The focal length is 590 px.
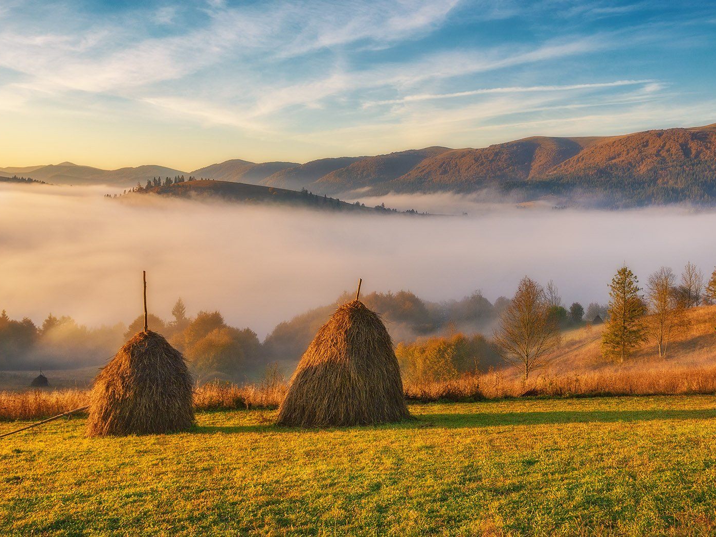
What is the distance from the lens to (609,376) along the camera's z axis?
1033 inches

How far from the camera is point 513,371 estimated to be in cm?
7194

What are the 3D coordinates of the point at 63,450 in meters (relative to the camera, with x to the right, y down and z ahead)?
(-6.91, 4.30, 14.33)

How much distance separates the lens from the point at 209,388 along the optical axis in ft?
75.7

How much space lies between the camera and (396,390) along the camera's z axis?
18115 millimetres

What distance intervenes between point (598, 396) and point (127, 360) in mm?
19150

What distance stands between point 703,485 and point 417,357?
230 feet

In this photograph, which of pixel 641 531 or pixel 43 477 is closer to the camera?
pixel 641 531

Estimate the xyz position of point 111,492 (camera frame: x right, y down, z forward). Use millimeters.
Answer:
(-4261, 3892, 10512)

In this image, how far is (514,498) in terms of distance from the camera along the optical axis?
9.47 metres

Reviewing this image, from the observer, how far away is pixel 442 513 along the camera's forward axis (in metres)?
8.99

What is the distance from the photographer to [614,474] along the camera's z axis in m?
10.4

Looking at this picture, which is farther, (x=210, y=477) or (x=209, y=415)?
(x=209, y=415)

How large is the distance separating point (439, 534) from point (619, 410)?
46.8ft

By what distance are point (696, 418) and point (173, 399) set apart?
50.2 ft

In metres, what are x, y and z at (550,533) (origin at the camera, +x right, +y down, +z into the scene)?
(2.72, 3.74, 8.16)

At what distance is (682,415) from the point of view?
18137 millimetres

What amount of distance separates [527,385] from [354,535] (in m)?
19.4

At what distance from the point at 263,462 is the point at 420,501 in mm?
4305

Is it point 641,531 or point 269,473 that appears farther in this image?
point 269,473

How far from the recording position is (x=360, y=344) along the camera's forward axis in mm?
17429

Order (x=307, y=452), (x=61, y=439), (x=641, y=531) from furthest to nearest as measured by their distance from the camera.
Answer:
(x=61, y=439)
(x=307, y=452)
(x=641, y=531)

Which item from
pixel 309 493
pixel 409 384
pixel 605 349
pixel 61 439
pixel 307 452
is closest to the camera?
pixel 309 493
